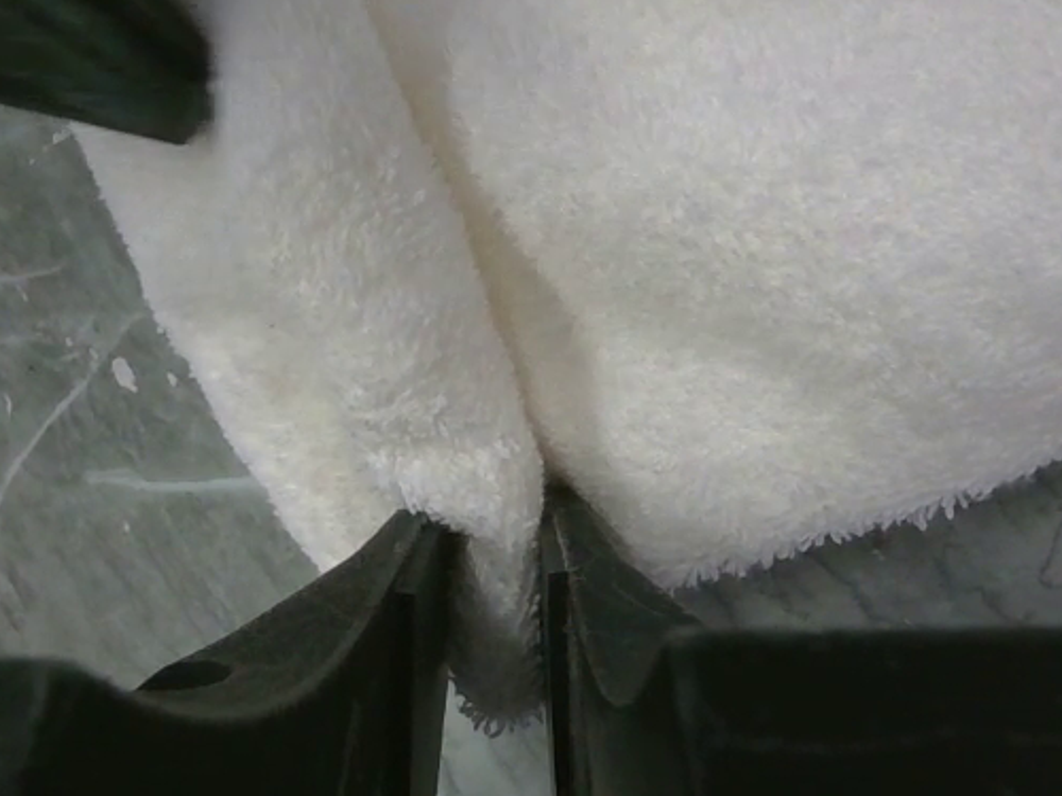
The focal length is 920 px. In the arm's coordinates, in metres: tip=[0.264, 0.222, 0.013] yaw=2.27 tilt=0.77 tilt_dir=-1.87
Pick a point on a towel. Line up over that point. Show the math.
Towel: pixel (735, 204)
Going straight down, the gripper lands at: (531, 487)
Offset right in the picture ≈ 0.041 m
Offset up in the picture ≈ 0.050 m
Picture right, in the arm's axes = (cos(yaw), sin(yaw)) = (cos(2.27), sin(2.27)) = (-0.644, 0.765)
Picture up, in the arm's axes = (-sin(yaw), cos(yaw)) = (-0.765, -0.644)
Move = offset right × picture right + offset up × picture up = 0.041 × (-0.644, 0.765) + 0.050 × (-0.765, -0.644) = (-0.065, -0.001) m
New position = tip + move = (0.264, 0.222) + (-0.065, -0.001) = (0.199, 0.221) m
Length of the move = √((-0.065)² + (-0.001)²) = 0.065 m
Lined up already (within 0.02 m)? 0.065 ≥ 0.02, so no
